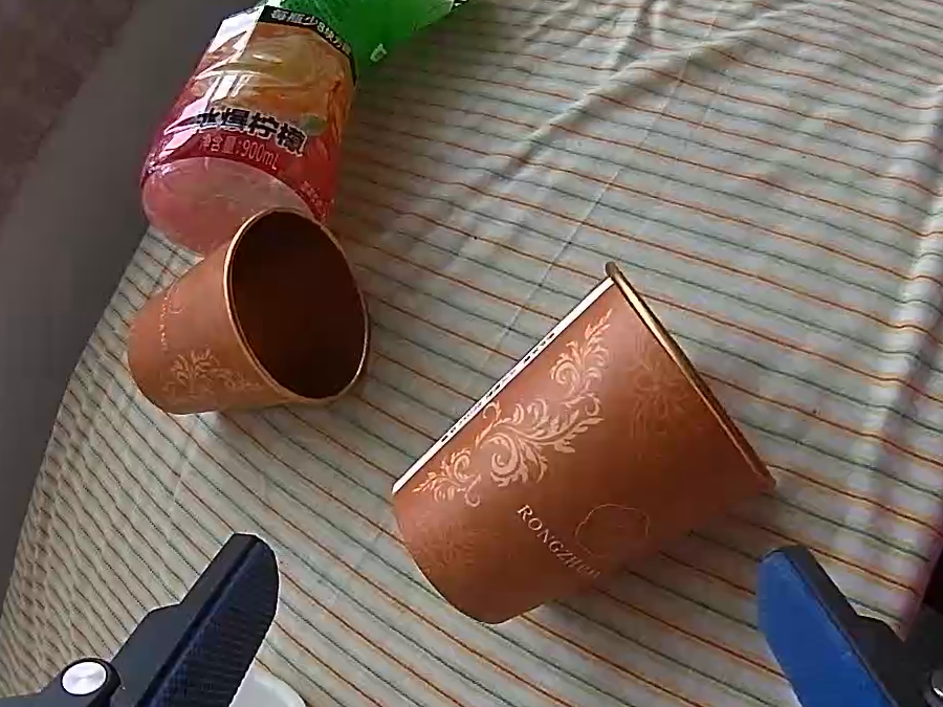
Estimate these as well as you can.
<question>Is the large copper cup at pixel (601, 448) too wide for the jaws at an opening of 2.7 centimeters?
A) No
B) Yes</question>
<answer>B</answer>
<question>what's the camera-frame offset from the large copper cup at pixel (601, 448) to the striped cloth at pixel (742, 80) (left/right, up/down, forward/back)?
A) right: 7.1 centimeters, then down: 13.2 centimeters, then forward: 8.4 centimeters
B) left: 7.1 centimeters, then down: 13.2 centimeters, then forward: 8.4 centimeters
C) left: 7.1 centimeters, then up: 13.2 centimeters, then forward: 8.4 centimeters
D) right: 7.1 centimeters, then up: 13.2 centimeters, then forward: 8.4 centimeters</question>
<answer>D</answer>
